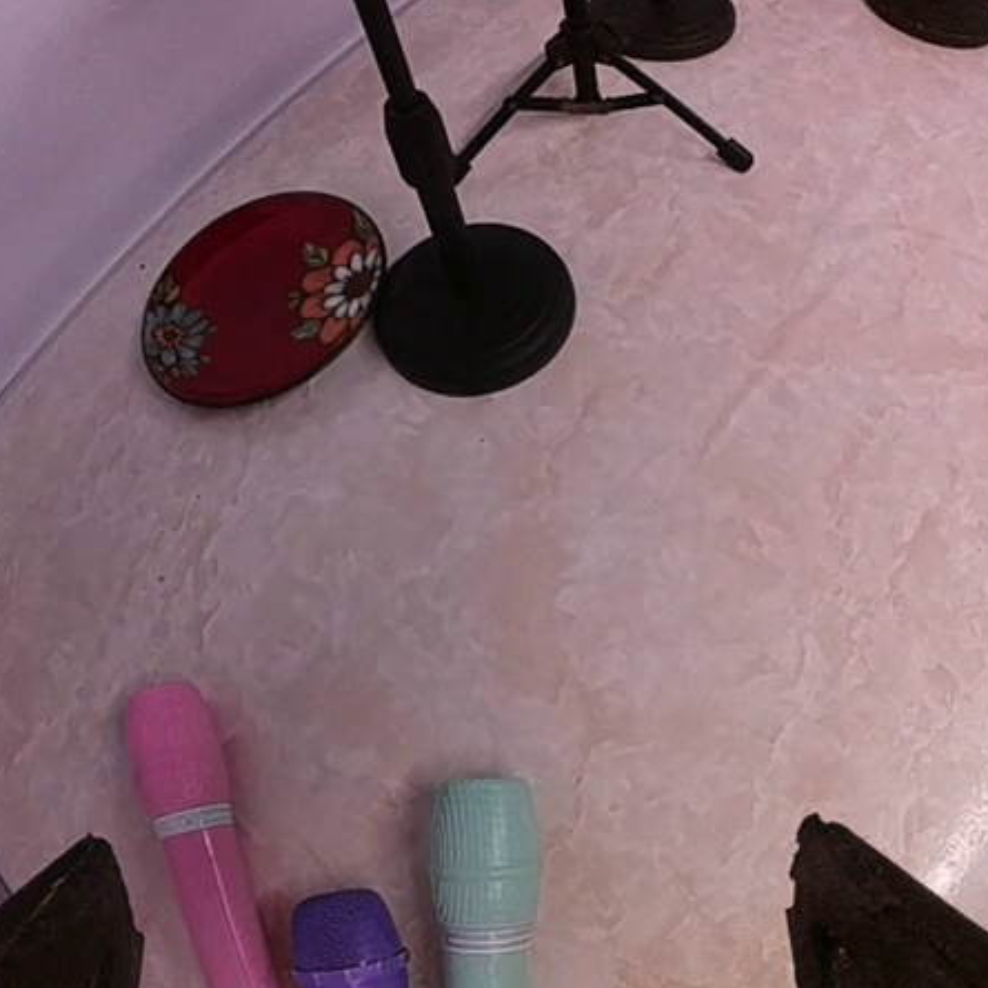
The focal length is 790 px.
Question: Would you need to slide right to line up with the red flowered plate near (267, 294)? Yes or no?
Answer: no

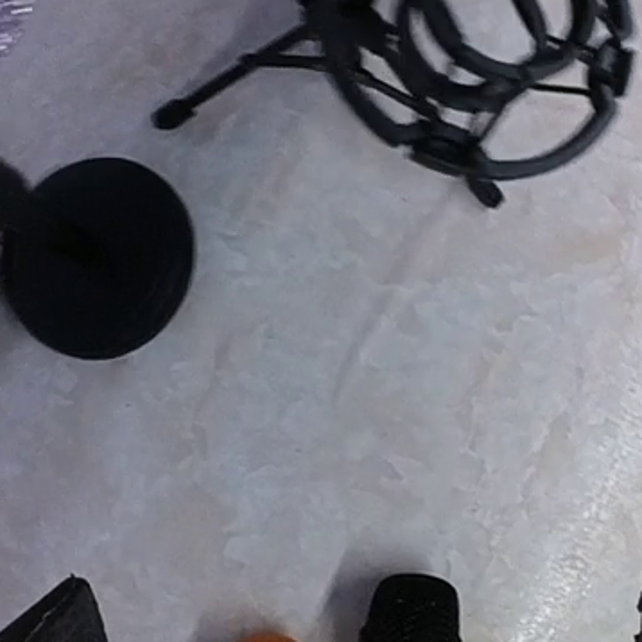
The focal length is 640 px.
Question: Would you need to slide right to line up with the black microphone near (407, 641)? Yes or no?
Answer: yes

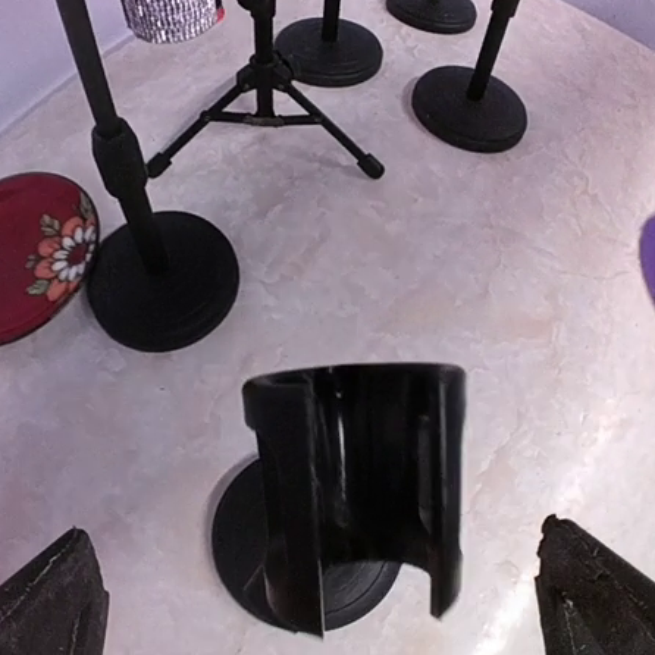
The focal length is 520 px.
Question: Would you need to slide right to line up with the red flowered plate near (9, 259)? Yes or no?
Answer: no

